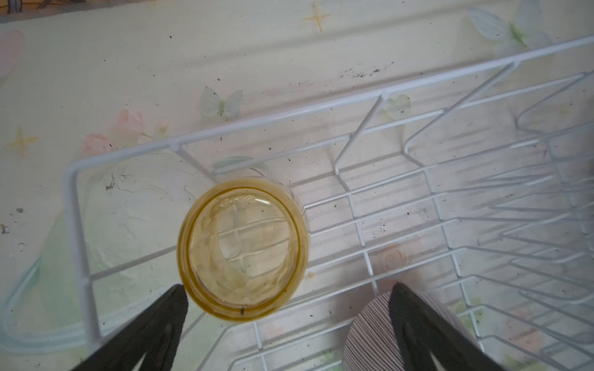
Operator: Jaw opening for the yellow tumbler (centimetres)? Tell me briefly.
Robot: Probably around 6.2 centimeters.
